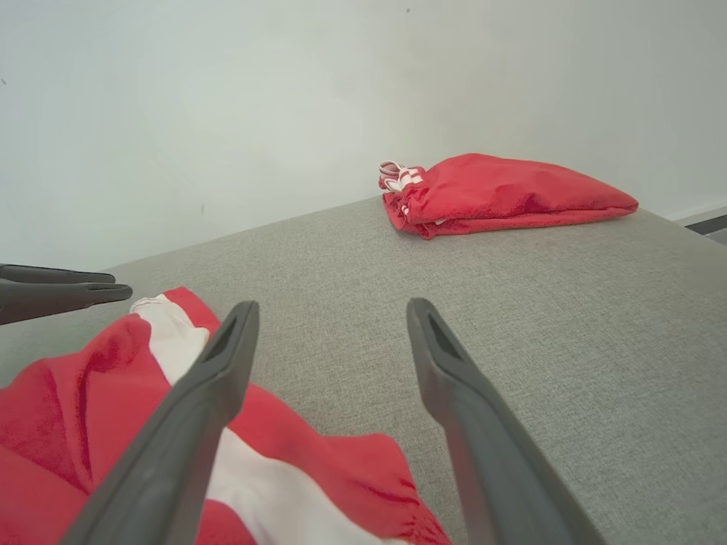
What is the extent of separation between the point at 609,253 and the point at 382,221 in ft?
0.678

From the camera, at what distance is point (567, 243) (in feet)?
1.038

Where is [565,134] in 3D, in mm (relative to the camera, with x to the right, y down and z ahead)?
(357, -244, 690)

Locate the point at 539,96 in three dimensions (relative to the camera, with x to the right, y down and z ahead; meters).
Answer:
(0.294, -0.293, 0.654)

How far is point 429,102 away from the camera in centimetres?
62.6

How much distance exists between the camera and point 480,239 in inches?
13.25

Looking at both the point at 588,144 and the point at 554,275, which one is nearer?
the point at 554,275

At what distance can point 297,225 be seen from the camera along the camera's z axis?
45.4cm

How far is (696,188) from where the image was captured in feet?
2.598

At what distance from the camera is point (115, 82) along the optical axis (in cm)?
52.9

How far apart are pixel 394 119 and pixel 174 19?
0.341m

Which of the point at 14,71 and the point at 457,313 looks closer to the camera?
the point at 457,313

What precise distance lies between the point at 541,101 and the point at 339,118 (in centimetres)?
34.2

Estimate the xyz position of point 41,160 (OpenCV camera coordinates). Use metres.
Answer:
(-0.491, -0.173, 0.548)

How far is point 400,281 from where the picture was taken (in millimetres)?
299

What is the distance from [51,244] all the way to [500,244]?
2.295 ft

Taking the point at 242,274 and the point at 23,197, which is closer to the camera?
the point at 242,274

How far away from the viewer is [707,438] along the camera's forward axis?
0.170m

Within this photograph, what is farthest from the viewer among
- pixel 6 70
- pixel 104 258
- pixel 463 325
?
pixel 104 258

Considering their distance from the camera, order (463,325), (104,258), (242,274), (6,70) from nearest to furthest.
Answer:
(463,325) → (242,274) → (6,70) → (104,258)

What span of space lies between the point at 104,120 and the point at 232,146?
185 mm

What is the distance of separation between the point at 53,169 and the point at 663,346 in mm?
764

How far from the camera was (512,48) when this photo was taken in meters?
0.613
